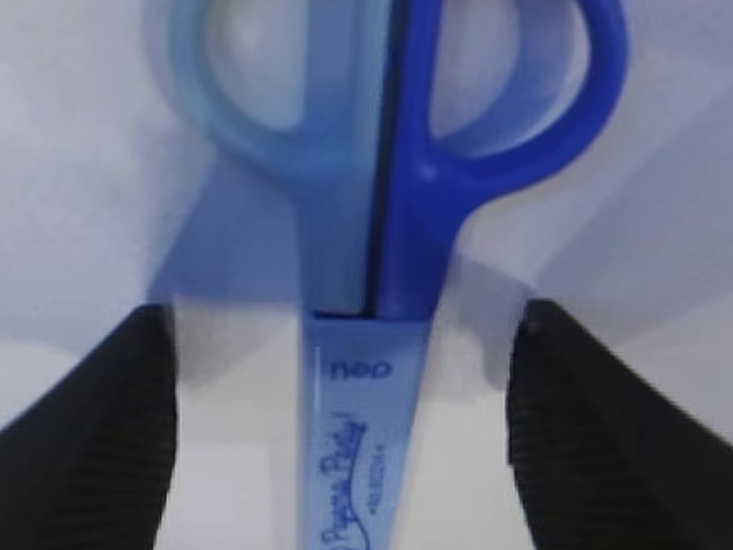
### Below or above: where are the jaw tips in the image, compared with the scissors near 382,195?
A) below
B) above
A) below

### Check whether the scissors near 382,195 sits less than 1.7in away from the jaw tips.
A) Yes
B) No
A) Yes

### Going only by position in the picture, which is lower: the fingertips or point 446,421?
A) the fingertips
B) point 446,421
B) point 446,421

